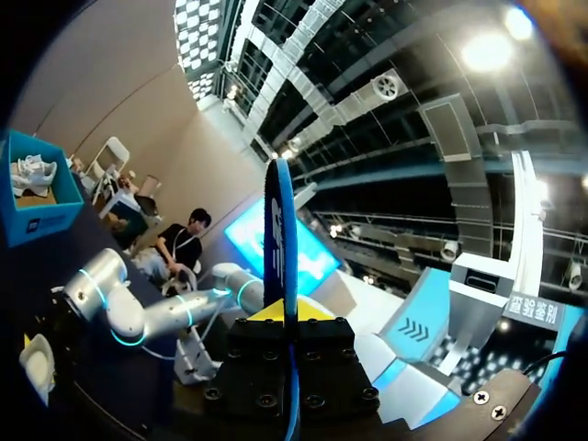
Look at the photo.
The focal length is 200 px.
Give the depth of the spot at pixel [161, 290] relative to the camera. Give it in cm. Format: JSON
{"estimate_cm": 123.8}

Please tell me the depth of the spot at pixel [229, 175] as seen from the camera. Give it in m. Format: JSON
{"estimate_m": 2.144}

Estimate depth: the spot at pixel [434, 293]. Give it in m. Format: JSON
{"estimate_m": 1.661}

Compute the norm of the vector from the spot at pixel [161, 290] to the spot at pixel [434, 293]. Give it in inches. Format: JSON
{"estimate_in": 105.7}

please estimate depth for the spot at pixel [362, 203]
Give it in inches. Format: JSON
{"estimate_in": 261.2}

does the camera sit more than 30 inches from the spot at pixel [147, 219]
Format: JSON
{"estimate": true}

